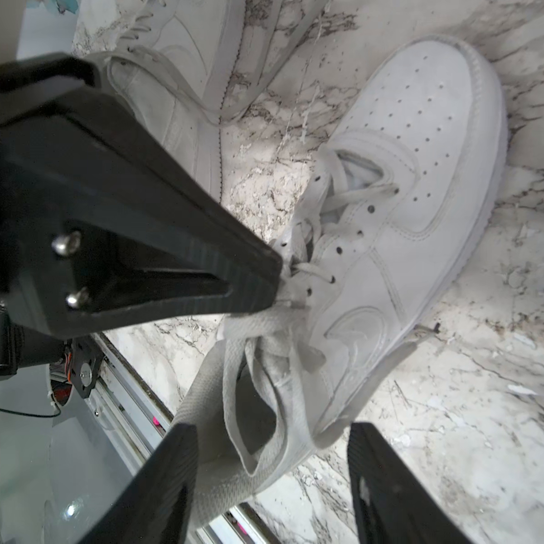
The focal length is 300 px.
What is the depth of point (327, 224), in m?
0.153
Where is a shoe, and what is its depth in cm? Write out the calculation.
Location: (375, 246)
Opposite edges: (222, 512), (478, 53)
Size in the image = √((478 − 222)² + (512 − 53)²) = 526 px
Actual size ≈ 24.8 cm
Depth = focal length × actual size / size in the image = 300 × 24.8 / 526 = 14.1 cm
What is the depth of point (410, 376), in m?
0.200
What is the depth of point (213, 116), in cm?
29.4
